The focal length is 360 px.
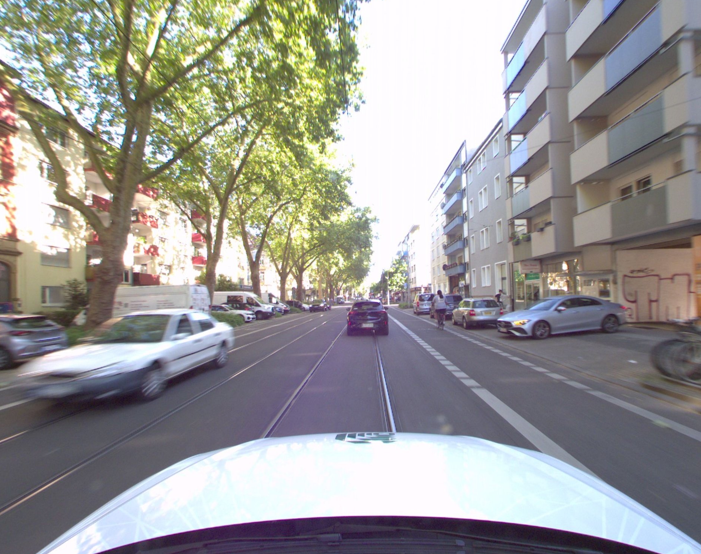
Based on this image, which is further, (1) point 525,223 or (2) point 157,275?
(2) point 157,275

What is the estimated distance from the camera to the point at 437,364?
8253 mm

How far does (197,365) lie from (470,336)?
10.4 meters

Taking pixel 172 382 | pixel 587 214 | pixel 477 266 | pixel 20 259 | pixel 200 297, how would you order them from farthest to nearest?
pixel 477 266, pixel 20 259, pixel 200 297, pixel 587 214, pixel 172 382

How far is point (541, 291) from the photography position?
73.6ft

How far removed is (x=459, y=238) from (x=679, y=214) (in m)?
36.4

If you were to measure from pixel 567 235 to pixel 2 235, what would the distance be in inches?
1237

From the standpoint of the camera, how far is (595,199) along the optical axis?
15.9 m

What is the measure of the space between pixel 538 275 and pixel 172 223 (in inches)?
1448

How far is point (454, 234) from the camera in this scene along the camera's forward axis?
47735mm

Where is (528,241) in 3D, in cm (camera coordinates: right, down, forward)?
(1037, -199, 2095)

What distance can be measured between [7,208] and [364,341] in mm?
23771

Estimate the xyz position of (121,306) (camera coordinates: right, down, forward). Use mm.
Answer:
(-10244, 1366, 16673)

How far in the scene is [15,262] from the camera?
2263 centimetres

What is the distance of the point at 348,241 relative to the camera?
151 feet

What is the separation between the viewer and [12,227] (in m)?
22.6

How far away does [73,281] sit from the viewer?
1059 inches

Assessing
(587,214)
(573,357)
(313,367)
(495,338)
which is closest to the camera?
(313,367)

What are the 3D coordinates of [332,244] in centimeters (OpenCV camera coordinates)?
(-225, -410, 4792)

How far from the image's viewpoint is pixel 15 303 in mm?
22461

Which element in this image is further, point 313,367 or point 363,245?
point 363,245

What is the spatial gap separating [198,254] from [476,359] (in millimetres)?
44970

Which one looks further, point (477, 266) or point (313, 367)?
point (477, 266)
